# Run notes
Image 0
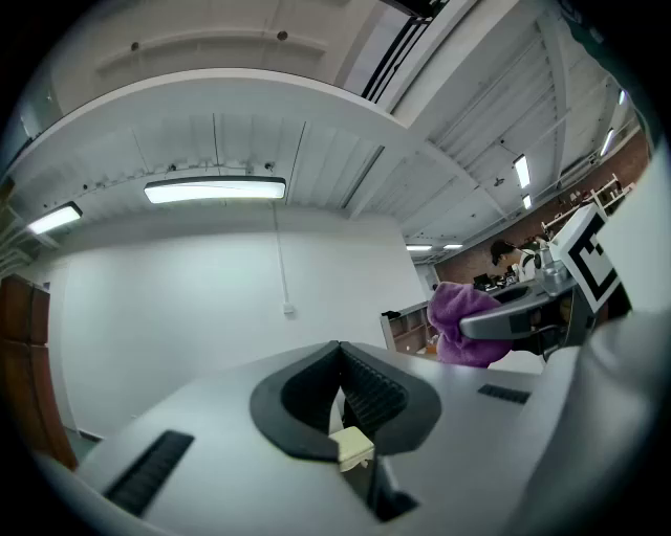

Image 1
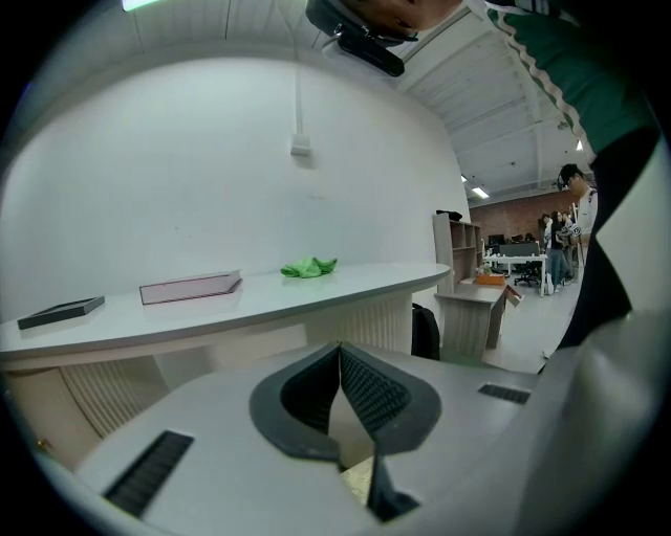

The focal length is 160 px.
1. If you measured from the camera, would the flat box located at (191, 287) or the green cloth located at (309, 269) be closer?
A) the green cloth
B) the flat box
B
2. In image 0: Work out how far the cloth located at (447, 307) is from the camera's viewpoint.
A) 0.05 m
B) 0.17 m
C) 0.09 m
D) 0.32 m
B
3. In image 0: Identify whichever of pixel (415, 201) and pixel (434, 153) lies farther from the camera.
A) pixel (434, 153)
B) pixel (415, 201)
B
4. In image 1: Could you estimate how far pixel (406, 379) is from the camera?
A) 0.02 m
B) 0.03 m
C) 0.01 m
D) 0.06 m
D
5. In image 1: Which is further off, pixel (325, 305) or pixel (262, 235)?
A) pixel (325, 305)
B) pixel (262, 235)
B
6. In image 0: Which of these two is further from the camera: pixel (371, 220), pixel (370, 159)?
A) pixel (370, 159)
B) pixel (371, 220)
B
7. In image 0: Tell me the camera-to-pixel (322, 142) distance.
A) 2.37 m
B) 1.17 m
B
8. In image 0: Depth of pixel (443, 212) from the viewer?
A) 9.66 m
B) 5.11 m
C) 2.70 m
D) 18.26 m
C
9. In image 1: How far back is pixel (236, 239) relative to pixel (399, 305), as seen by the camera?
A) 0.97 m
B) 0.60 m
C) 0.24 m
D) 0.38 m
C
